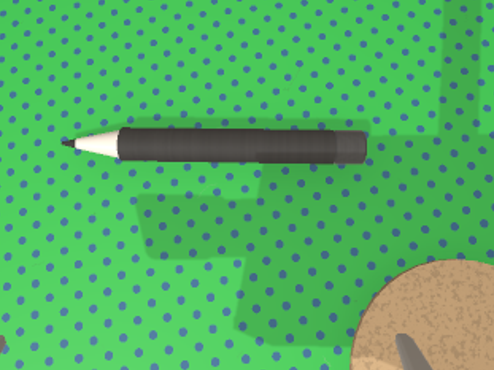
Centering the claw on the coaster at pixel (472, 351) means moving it ten centimetres right and five centimetres down.
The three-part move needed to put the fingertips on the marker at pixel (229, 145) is zero centimetres right, two centimetres up and eight centimetres forward.
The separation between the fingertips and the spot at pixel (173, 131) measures nine centimetres.
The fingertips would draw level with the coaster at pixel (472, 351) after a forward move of three centimetres.
